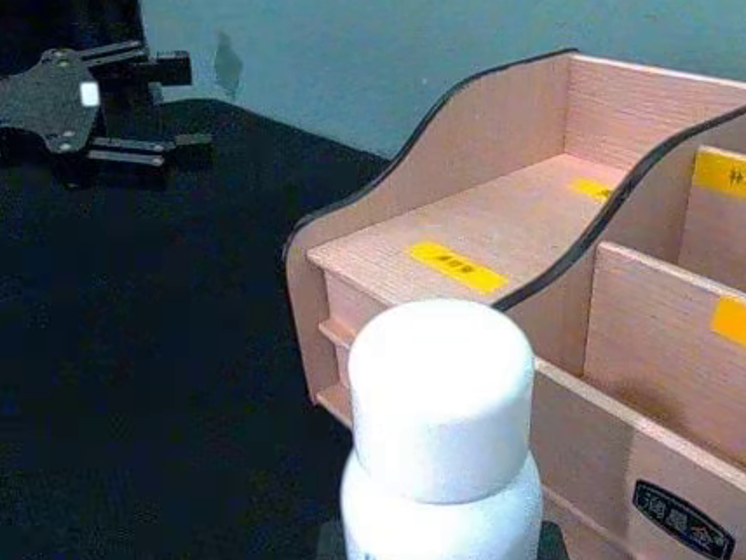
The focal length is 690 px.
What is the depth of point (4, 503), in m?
0.303
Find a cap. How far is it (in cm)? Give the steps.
Location: (438, 368)
Edges: (440, 300), (440, 503)
Size in pixels = 503 − 300 = 203 px
Real size ≈ 3.5 cm
Depth = focal length × real size ÷ size in pixels = 690 × 3.5 ÷ 203 = 11.9 cm
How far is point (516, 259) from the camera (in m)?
0.287
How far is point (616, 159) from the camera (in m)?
0.363
